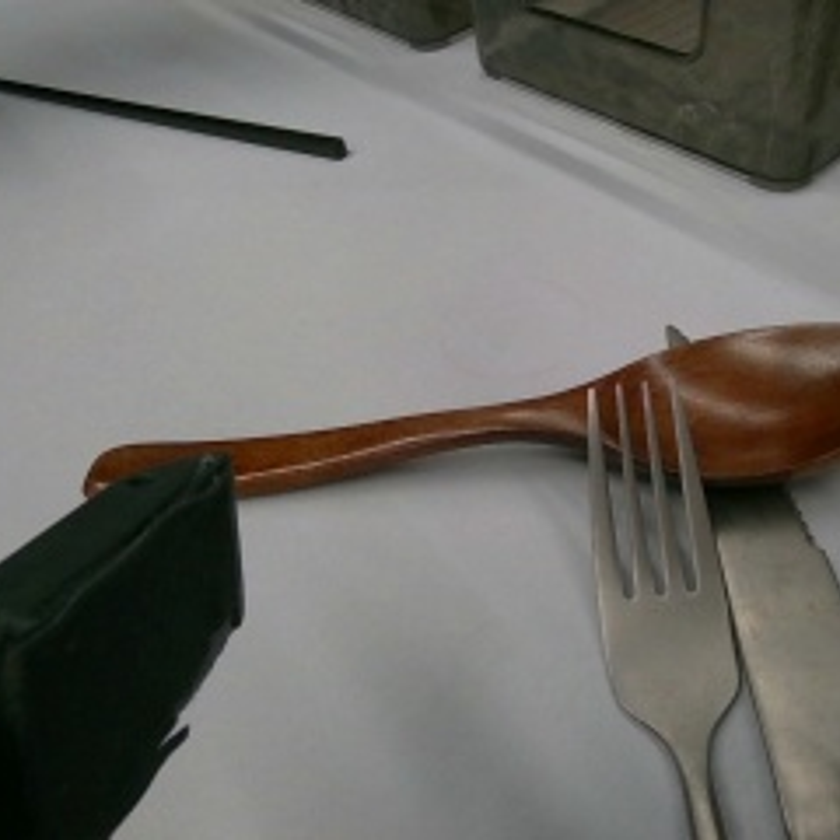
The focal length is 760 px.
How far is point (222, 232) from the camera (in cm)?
25.1
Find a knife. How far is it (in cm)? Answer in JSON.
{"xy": [799, 645], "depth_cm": 13.4}
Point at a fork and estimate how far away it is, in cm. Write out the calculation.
Pixel: (666, 624)
Edge pixels: (603, 623), (727, 601)
Apparent span = sqrt((727 - 603)^2 + (623 - 601)^2) = 126 px
Real span: about 2.3 cm
Depth = focal length * real span / apparent span = 760 * 2.3 / 126 = 13.9 cm
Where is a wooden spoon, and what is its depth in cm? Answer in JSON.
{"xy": [796, 393], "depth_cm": 14.9}
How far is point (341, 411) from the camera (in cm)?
18.9
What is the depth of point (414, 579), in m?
0.15
